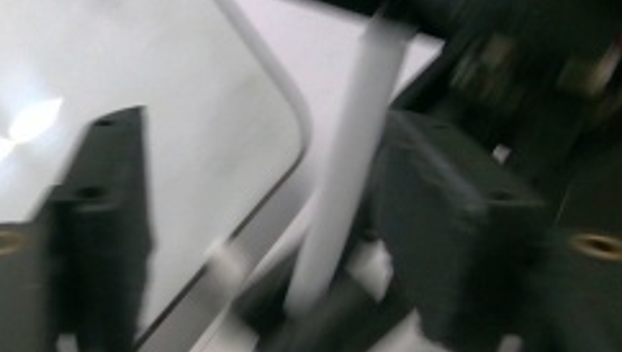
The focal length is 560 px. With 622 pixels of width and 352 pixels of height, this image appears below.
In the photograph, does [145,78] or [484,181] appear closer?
[484,181]

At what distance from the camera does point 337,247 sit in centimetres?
16.1

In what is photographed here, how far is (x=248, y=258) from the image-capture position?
292 mm

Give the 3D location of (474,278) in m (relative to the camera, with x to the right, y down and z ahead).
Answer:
(0.023, 0.015, 0.085)

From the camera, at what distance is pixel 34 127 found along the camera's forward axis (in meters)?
0.21

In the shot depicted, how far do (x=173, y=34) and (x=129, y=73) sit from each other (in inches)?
1.48

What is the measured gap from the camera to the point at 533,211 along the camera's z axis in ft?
0.27

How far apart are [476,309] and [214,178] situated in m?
0.19

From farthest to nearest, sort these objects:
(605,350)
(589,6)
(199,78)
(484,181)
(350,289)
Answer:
(199,78), (350,289), (589,6), (484,181), (605,350)

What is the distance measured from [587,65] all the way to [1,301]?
138mm

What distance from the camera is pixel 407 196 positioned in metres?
0.10

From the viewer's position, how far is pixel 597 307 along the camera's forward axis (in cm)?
7.1

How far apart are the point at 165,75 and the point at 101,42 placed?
0.03 metres

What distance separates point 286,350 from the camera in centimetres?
15.1

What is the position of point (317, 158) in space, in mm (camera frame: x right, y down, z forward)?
(3, -11, 360)

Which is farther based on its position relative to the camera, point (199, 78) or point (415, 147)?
point (199, 78)

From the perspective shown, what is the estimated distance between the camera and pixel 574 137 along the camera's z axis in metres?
0.15

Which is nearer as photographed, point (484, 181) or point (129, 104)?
point (484, 181)

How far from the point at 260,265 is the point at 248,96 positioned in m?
0.09

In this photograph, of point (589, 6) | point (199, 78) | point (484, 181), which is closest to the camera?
point (484, 181)

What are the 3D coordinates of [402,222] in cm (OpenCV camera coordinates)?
(1.6, 0.9, 10.5)

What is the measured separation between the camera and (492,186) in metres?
0.09

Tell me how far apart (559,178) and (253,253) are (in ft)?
0.58
